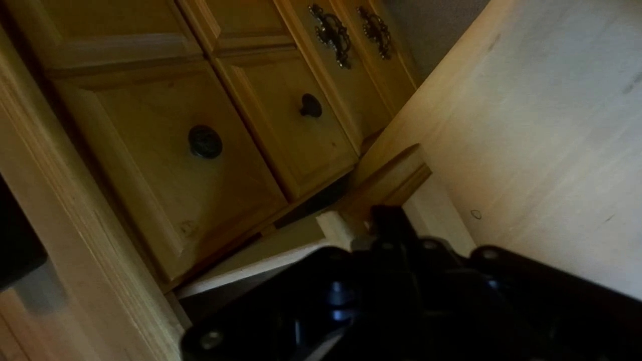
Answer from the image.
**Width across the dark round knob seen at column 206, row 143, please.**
1 in

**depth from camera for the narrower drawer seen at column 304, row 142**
17 in

